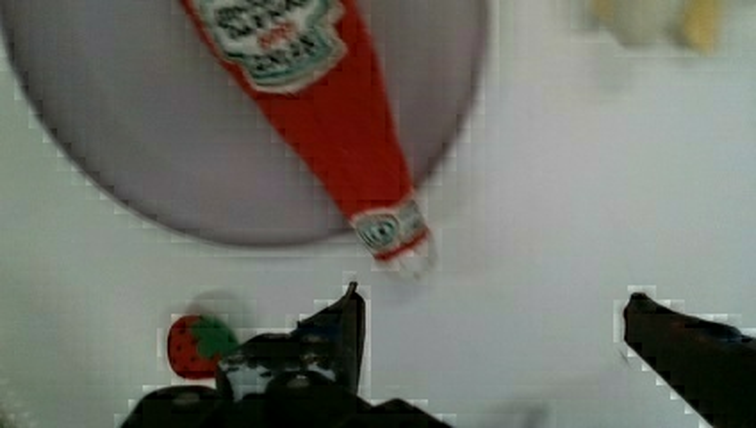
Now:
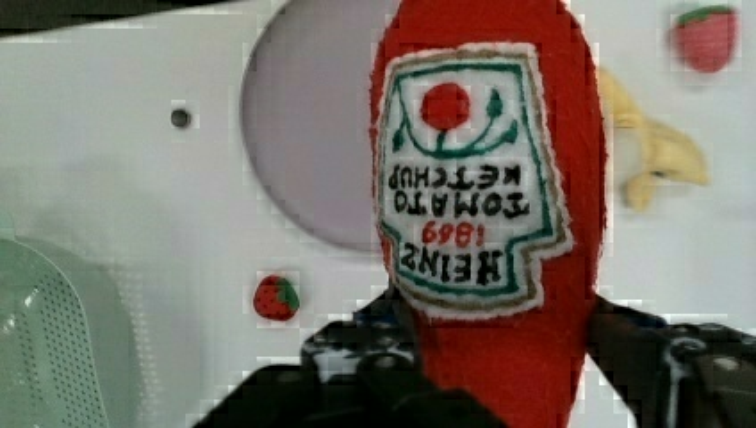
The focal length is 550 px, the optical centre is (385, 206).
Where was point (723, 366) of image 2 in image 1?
on the gripper
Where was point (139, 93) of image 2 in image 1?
[47, 226]
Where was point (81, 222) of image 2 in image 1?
out of view
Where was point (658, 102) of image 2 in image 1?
out of view
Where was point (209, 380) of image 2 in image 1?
out of view
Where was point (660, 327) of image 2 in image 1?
on the gripper
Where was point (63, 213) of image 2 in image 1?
out of view
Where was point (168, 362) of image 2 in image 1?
out of view
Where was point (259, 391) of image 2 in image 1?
on the gripper
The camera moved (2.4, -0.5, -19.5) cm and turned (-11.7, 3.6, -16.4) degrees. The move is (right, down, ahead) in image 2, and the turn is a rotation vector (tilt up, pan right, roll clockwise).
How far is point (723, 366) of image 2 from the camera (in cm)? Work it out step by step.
Match in image 1: it moves with the camera, so can't triangulate
Depth by eye ≈ 10.9 cm
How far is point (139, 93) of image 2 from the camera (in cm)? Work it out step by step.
Match in image 1: (47, 226)
Lens distortion: small
Without the rotation = (47, 226) rotated by (11.7, -3.6, 16.4) degrees = (11, 3)
Parallax in x = 11 − 139 = -128 px
Pixels from centre = 11 − 385 = -374 px
Depth = (focal length × move right − pixels from centre × move ahead) ÷ parallax = (550 × 2.4 − (-374) × (-19.5)) ÷ (-128) = (1320 − 7293) ÷ (-128) = -5973 ÷ (-128) = 46.7 cm
